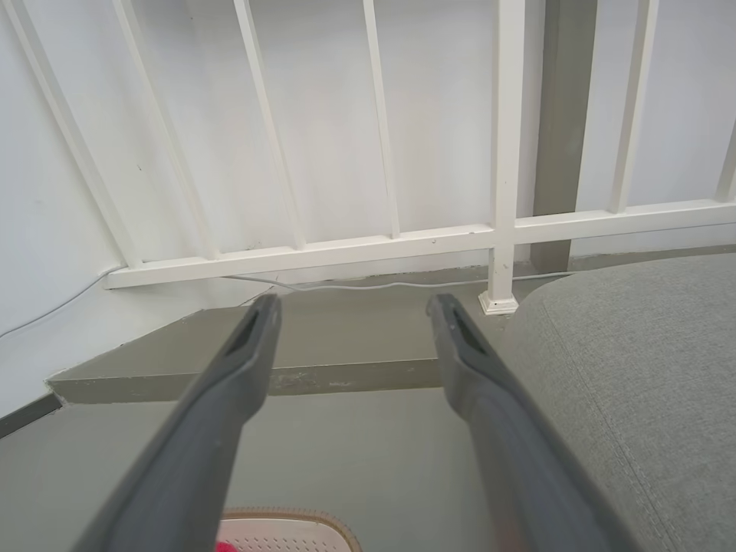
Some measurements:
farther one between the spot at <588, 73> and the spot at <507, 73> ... the spot at <588, 73>
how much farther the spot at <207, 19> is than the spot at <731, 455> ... 20 in
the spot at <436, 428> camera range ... 25 in
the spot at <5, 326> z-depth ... 27 in
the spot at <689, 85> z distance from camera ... 29 in
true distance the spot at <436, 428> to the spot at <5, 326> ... 34 in
